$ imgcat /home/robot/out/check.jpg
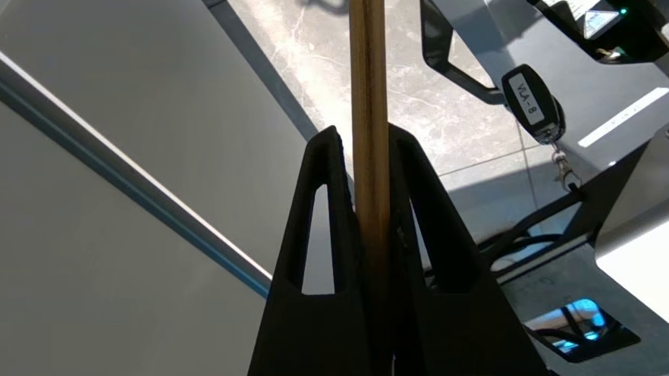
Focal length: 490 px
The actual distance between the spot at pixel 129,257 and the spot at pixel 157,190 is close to 8.2 centimetres.
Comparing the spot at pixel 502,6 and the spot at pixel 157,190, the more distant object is the spot at pixel 502,6.
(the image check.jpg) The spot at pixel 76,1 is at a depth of 42.2 centimetres.
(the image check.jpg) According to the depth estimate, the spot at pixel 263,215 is 65.5 centimetres from the camera.
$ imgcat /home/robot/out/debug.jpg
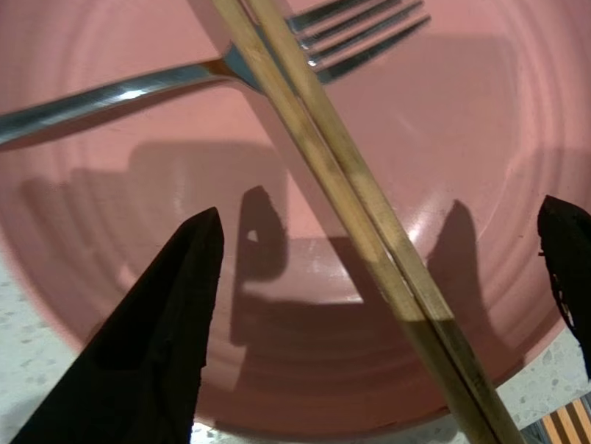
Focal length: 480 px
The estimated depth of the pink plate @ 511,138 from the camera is 17.1 centimetres.
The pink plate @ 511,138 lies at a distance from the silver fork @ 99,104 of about 14.4 centimetres.
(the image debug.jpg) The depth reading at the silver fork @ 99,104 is 16.2 centimetres.
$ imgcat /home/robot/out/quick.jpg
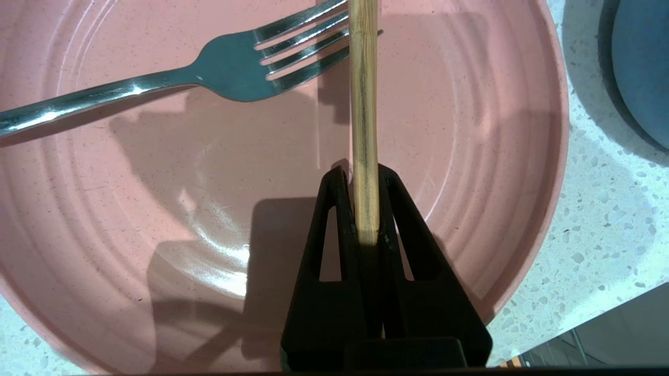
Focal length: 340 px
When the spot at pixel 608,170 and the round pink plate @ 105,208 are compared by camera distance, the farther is the spot at pixel 608,170.
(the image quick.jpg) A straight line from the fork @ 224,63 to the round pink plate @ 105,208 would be 7.4 centimetres long.
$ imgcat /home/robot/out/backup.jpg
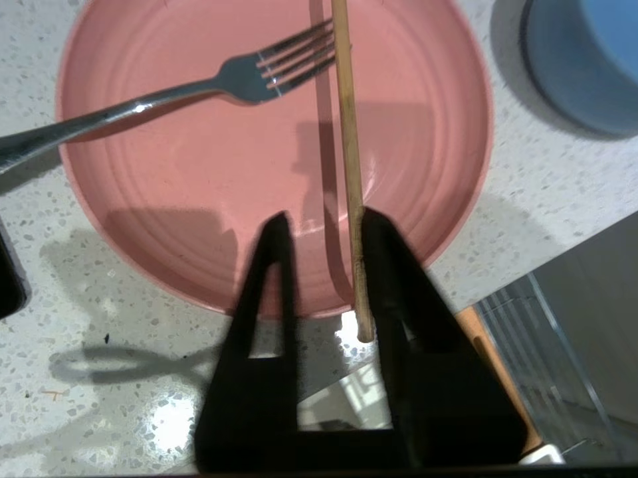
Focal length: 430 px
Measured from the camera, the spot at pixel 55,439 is 19.8 centimetres away.
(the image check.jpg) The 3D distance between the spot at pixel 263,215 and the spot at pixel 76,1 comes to 33.6 centimetres.
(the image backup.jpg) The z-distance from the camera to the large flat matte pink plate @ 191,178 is 21.9 centimetres.
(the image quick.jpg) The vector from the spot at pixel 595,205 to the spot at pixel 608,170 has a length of 1.8 centimetres.
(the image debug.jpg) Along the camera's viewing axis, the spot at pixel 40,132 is 16.5 centimetres out.
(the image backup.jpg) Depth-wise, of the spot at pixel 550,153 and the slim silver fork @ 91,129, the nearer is the slim silver fork @ 91,129.
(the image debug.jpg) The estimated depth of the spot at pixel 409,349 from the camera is 15.7 centimetres.
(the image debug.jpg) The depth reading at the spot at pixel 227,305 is 16.6 centimetres.
